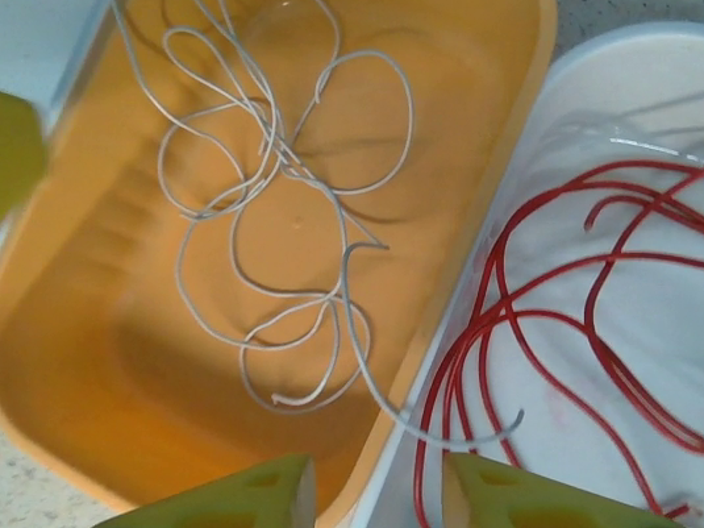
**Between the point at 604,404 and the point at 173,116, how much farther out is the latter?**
3.9 centimeters

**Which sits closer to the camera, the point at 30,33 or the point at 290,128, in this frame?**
the point at 290,128

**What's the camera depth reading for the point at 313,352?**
23.3 centimeters

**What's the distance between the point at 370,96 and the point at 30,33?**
19.7 centimeters

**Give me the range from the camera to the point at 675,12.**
23.2 centimeters

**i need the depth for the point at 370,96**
24.8 centimeters

